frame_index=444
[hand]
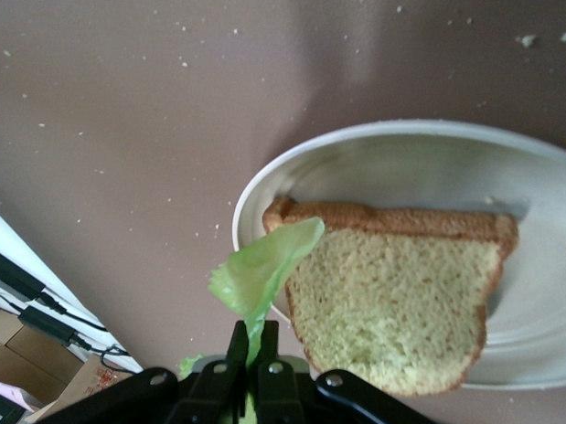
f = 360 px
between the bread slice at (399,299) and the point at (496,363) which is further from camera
The point at (496,363).

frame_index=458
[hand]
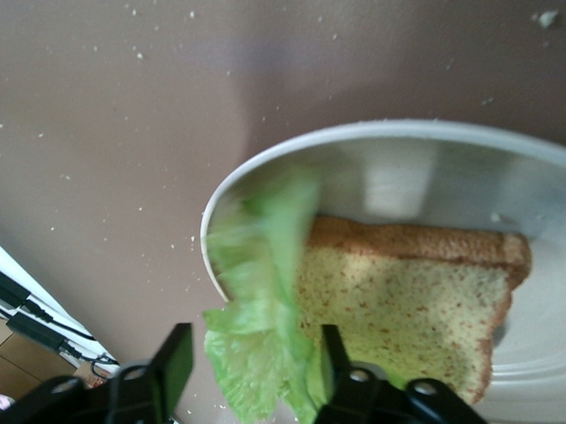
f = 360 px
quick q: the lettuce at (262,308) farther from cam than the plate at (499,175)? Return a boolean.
True

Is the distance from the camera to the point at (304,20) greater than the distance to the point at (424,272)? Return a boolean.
False

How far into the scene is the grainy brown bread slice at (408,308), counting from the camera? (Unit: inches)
5.9 in.

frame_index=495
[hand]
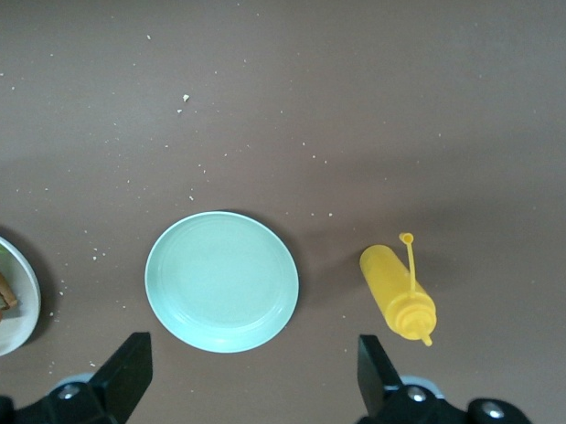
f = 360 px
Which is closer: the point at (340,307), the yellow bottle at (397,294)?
The yellow bottle at (397,294).

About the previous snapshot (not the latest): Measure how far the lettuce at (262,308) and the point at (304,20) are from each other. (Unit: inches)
4.4 in.

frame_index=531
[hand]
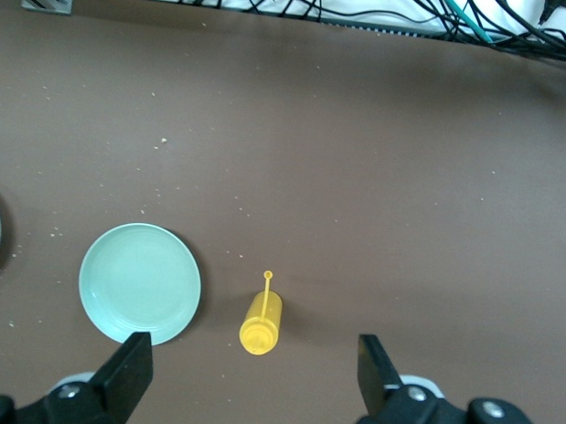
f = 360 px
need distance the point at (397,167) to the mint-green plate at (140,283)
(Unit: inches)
18.0 in.

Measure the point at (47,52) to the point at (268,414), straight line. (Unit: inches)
27.8 in.

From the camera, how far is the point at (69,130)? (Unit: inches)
23.1 in.

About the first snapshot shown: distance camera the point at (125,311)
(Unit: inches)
18.6 in.

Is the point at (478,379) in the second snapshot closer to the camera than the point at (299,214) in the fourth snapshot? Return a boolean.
True

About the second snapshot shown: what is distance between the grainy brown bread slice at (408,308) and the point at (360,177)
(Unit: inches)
2.4 in.

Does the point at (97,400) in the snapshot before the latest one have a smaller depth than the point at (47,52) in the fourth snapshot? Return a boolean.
True

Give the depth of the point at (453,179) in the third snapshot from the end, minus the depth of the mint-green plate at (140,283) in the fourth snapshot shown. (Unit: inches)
-18.1 in.

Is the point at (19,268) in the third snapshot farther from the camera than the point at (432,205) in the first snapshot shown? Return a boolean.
True

